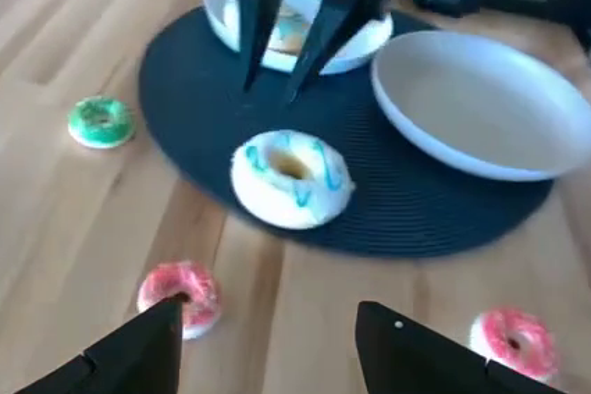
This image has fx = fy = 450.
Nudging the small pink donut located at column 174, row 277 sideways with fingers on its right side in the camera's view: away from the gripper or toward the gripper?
Away from the gripper.
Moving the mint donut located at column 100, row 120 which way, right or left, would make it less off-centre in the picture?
Right.
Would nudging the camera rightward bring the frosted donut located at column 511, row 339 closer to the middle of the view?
Yes.
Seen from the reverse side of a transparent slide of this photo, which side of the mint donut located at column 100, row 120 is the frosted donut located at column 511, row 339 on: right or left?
Left.
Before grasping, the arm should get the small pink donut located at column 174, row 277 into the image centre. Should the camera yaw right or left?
Left.
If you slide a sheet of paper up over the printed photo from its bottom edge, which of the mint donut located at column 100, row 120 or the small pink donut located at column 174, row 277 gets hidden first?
The small pink donut.
